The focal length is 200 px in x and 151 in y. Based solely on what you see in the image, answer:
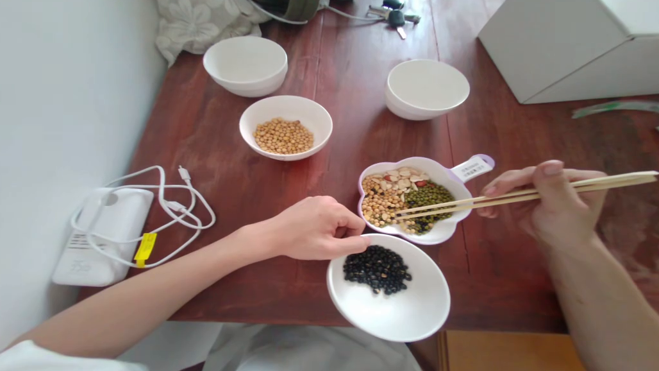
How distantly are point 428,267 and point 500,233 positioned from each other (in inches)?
6.00

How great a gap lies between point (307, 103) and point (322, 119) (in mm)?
34

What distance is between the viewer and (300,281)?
251mm

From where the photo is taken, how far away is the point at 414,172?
29.4 cm

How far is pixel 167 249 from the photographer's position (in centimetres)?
25.3

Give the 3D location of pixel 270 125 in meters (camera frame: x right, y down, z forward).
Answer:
(-0.086, -0.116, 0.296)

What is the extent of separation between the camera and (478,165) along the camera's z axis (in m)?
0.28

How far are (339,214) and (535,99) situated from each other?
1.413ft

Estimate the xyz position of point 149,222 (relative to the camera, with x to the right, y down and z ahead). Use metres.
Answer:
(-0.243, 0.066, 0.261)

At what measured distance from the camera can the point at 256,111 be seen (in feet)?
0.89

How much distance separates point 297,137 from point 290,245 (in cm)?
20.2

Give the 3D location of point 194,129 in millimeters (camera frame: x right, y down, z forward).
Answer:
(-211, -115, 307)

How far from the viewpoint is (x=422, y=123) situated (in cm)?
34.5

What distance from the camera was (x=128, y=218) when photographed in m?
0.24

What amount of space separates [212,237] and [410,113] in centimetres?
35.5

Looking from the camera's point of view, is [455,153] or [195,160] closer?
[195,160]

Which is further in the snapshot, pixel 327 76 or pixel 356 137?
pixel 327 76

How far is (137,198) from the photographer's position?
248 mm

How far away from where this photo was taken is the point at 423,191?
0.28m

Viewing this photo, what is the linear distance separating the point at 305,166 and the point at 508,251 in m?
0.32
